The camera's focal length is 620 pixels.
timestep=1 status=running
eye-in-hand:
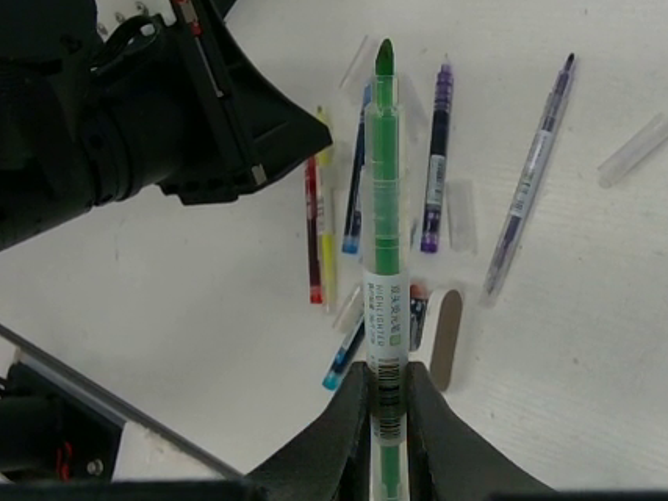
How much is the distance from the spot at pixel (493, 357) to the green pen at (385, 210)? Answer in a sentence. The 3D distance between the spot at pixel (493, 357) and the green pen at (385, 210) comes to 23.4 centimetres.
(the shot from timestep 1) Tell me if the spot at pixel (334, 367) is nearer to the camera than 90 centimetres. yes
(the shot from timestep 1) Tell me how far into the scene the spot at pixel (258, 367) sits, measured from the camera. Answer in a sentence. From the lens, the spot at pixel (258, 367) is about 44.4 centimetres away.
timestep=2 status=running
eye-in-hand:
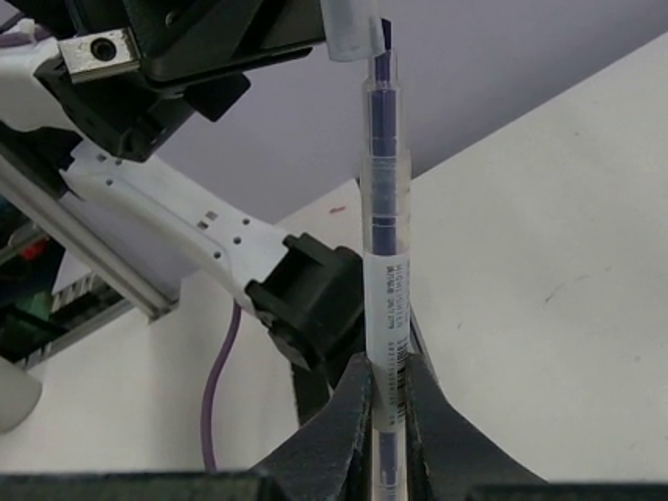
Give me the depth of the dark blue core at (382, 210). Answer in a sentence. From the look of it, the dark blue core at (382, 210) is 12.2 centimetres from the camera.
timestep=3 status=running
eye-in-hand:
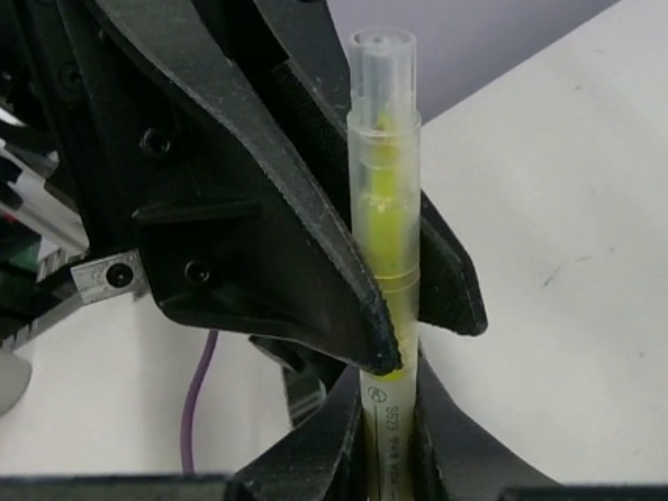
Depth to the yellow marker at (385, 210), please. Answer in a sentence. The picture puts the yellow marker at (385, 210) at a depth of 8.3 centimetres.
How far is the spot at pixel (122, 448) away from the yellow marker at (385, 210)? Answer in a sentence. From the spot at pixel (122, 448) to the yellow marker at (385, 210) it is 63.8 centimetres.
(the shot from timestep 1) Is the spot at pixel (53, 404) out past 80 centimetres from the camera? no
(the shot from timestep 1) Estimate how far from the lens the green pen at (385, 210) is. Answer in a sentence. Measured from the camera, the green pen at (385, 210) is 12.2 centimetres away.
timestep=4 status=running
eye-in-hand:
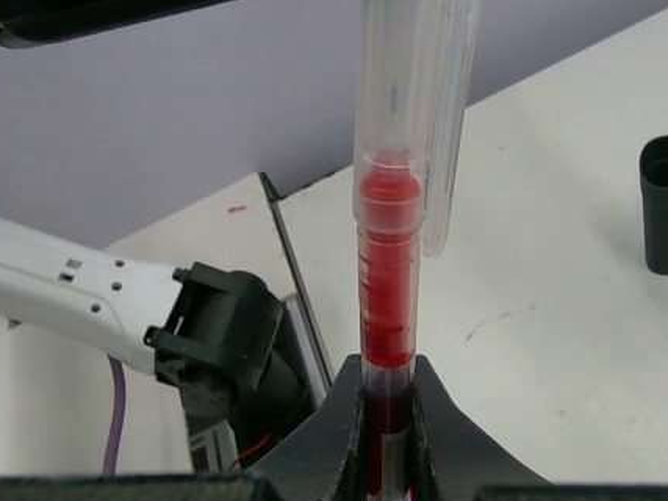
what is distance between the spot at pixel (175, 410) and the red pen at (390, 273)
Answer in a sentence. The Euclidean distance from the spot at pixel (175, 410) to the red pen at (390, 273) measures 49.5 centimetres.
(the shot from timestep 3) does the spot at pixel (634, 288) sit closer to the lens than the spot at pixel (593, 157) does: yes
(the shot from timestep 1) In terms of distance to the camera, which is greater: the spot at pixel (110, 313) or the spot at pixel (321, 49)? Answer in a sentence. Between the spot at pixel (110, 313) and the spot at pixel (321, 49), the greater distance from the camera belongs to the spot at pixel (110, 313).
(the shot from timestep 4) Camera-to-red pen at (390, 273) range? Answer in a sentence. The distance between the lens and the red pen at (390, 273) is 9.5 centimetres.
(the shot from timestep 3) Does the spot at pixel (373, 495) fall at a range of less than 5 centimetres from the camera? no
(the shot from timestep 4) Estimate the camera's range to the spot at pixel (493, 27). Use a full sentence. The distance between the camera and the spot at pixel (493, 27) comes out to 66.2 centimetres.
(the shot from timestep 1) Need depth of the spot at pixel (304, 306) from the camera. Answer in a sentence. The camera sees the spot at pixel (304, 306) at a depth of 42.6 centimetres.
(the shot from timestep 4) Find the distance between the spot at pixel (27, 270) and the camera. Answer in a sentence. Along the camera's viewing axis, the spot at pixel (27, 270) is 39.6 centimetres out.
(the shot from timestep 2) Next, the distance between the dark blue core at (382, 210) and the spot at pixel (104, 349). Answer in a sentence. The segment joining the dark blue core at (382, 210) and the spot at pixel (104, 349) has a length of 78.3 centimetres.
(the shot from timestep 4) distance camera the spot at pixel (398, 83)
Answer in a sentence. Along the camera's viewing axis, the spot at pixel (398, 83) is 8.2 centimetres out.
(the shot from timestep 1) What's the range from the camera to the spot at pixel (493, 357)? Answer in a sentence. The spot at pixel (493, 357) lies at roughly 33.2 centimetres from the camera.
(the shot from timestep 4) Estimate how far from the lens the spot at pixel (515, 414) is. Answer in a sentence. The estimated depth of the spot at pixel (515, 414) from the camera is 43.0 centimetres.
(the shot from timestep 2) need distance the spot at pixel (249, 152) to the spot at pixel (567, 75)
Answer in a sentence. As the crow flies, the spot at pixel (249, 152) to the spot at pixel (567, 75) is 39.0 centimetres.
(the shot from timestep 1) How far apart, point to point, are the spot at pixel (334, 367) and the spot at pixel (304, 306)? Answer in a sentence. The direct distance between the spot at pixel (334, 367) and the spot at pixel (304, 306) works out to 5.3 centimetres.
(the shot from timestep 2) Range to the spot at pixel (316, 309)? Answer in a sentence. The camera sees the spot at pixel (316, 309) at a depth of 45.2 centimetres.
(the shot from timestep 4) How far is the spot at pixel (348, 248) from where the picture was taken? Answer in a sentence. The camera sees the spot at pixel (348, 248) at a depth of 60.0 centimetres.
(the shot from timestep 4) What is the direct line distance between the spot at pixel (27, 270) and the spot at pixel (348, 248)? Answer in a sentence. The segment joining the spot at pixel (27, 270) and the spot at pixel (348, 248) has a length of 28.7 centimetres.
